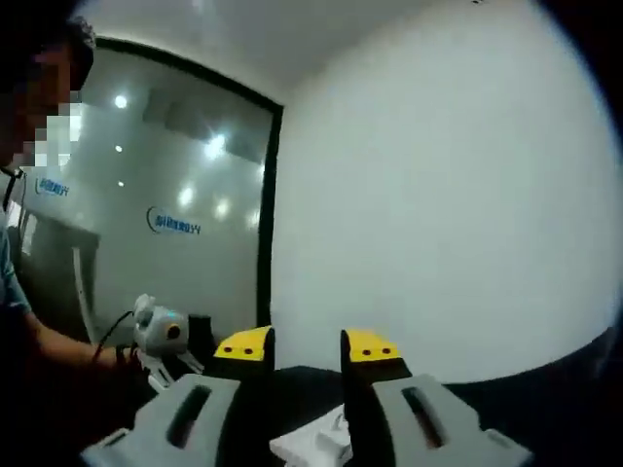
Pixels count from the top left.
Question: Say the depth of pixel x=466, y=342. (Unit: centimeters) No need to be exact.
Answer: 33 cm

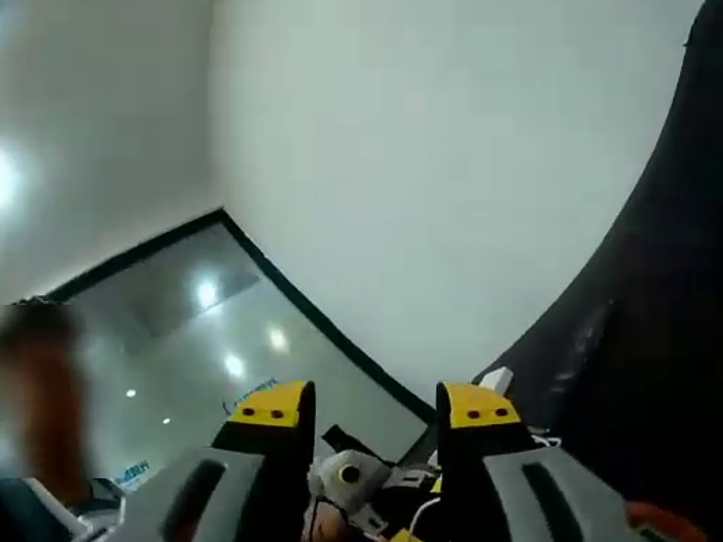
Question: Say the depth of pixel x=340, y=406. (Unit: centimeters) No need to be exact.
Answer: 111 cm

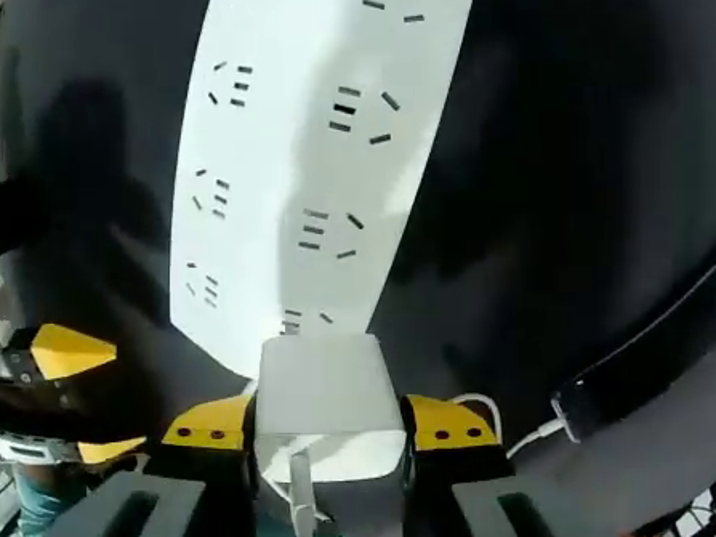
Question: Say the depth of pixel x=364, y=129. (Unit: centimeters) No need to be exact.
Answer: 11 cm

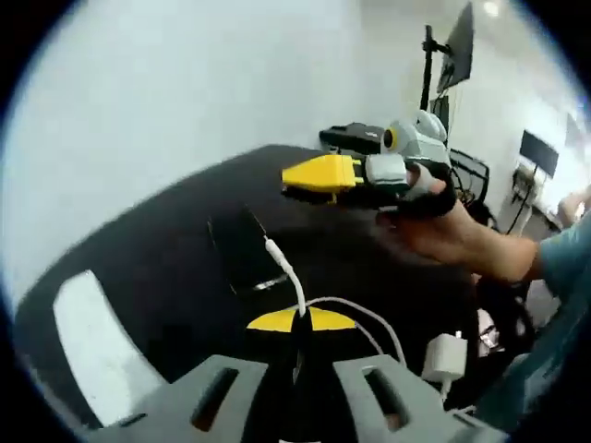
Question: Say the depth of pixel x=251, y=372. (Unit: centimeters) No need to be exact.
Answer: 5 cm

